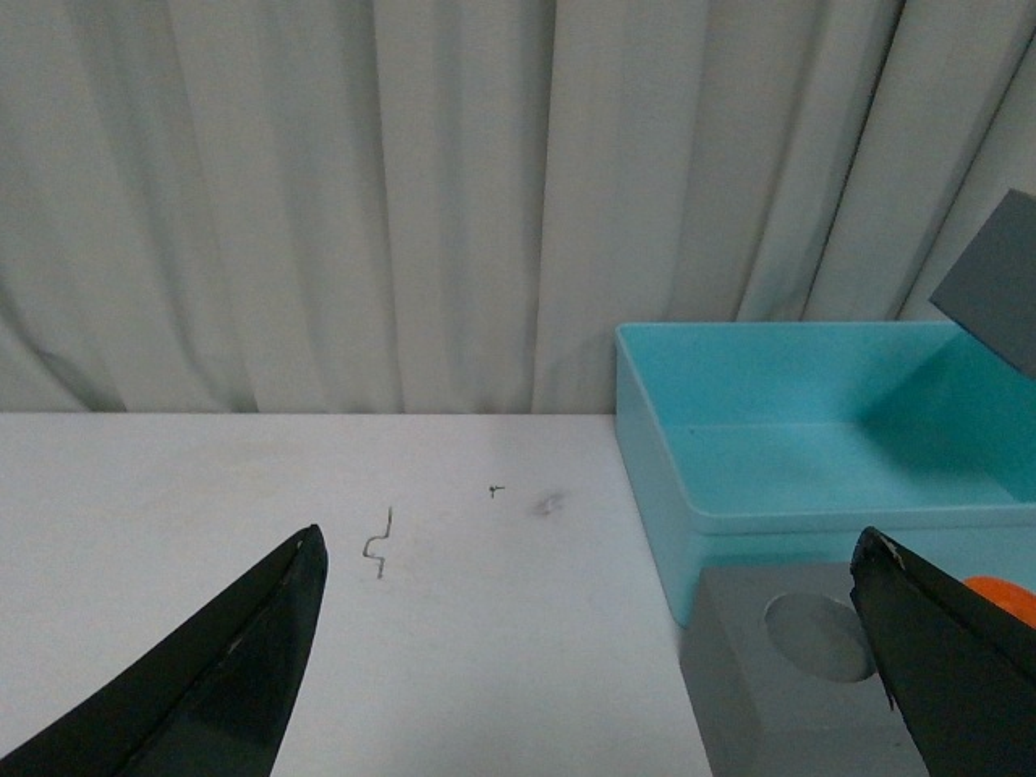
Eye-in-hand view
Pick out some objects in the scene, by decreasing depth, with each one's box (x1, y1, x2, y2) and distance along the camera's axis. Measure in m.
1. teal plastic bin: [615, 322, 1036, 625]; 0.567 m
2. white curtain: [0, 0, 1036, 413]; 0.481 m

